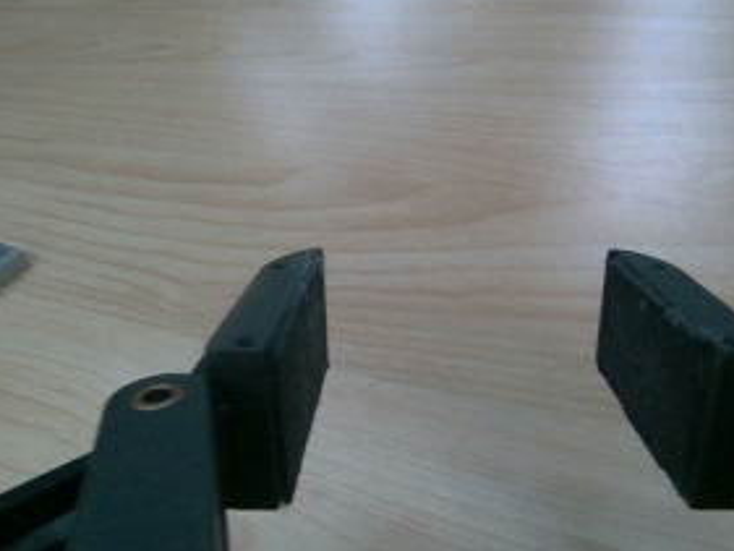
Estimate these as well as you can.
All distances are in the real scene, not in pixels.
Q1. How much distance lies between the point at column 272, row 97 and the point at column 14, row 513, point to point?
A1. 23.5 cm

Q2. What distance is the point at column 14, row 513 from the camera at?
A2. 6.7 cm

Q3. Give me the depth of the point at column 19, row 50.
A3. 36.8 cm

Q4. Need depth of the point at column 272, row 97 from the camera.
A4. 27.4 cm

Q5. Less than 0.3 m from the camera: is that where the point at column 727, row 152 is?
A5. yes

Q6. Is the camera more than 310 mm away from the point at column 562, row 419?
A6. no

